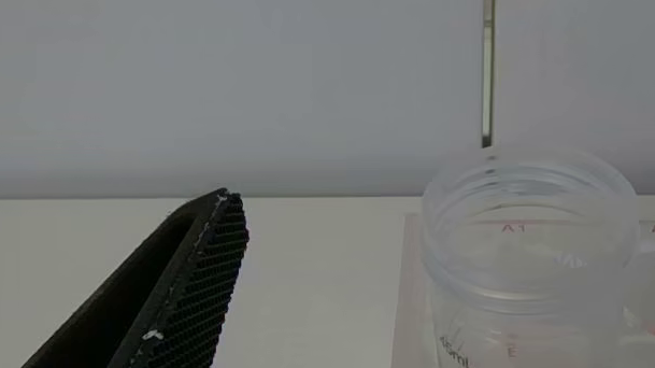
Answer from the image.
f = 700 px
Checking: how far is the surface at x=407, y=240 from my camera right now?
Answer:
257 millimetres or so.
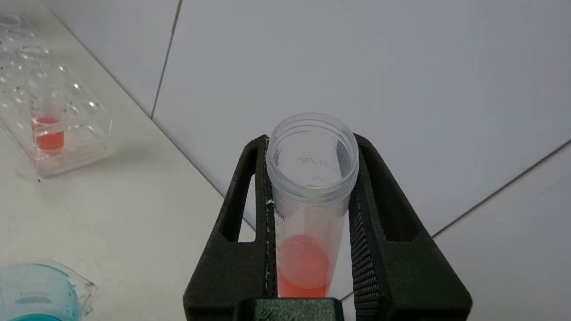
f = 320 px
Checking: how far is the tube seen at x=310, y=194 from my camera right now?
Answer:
100 millimetres or so.
